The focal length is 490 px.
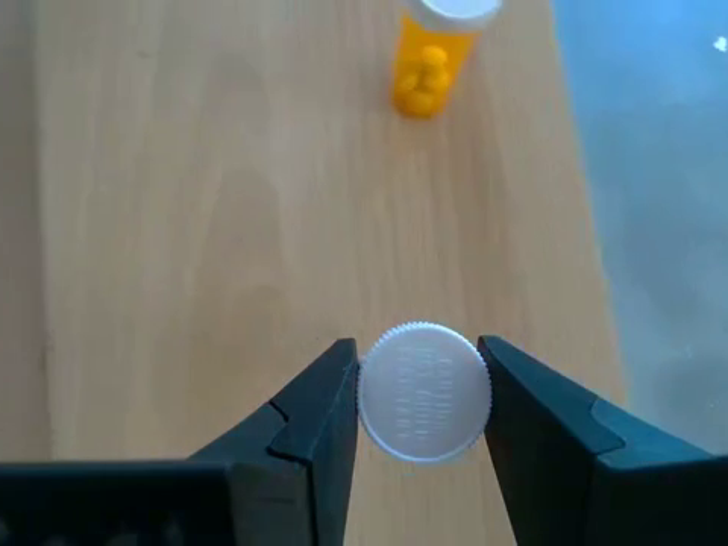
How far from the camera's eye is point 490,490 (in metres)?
0.167

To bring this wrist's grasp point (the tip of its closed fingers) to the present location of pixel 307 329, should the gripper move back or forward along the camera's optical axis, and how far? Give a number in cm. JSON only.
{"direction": "forward", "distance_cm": 6.1}

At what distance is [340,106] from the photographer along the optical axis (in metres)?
0.182

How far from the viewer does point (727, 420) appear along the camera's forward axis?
105.4 centimetres

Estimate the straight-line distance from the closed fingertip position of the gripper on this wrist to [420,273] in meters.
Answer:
0.069

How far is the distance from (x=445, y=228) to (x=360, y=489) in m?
0.095

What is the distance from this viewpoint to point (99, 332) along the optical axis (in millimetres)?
164

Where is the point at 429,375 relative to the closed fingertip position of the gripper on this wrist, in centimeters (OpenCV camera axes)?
(-0.1, 0.0, -1.8)

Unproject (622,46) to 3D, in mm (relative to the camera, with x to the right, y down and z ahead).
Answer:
(633, -555, 1176)

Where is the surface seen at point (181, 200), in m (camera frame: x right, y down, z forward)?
(-0.064, -0.025, 0.172)

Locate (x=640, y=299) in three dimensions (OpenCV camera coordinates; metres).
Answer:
(0.628, 0.060, 1.091)

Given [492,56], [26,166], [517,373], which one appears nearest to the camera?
[517,373]

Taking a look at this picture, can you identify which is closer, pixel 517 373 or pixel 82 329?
pixel 517 373

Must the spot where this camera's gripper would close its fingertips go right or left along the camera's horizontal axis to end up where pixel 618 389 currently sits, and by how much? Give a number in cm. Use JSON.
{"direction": "right", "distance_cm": 7.9}

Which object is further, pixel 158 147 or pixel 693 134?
pixel 693 134

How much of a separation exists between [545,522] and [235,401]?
0.116 meters

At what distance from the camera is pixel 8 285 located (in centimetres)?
30.9

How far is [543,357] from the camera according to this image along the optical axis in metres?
0.175

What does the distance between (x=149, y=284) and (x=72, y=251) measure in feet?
0.094

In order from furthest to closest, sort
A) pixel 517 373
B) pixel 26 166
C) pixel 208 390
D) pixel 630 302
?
1. pixel 630 302
2. pixel 26 166
3. pixel 208 390
4. pixel 517 373

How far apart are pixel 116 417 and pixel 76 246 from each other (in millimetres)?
59

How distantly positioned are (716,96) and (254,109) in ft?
4.550

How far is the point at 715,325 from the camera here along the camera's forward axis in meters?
1.084

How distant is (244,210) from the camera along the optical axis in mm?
174

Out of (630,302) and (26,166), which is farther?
(630,302)

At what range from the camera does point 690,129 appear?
1.150 meters

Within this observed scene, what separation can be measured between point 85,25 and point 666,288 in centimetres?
121.8
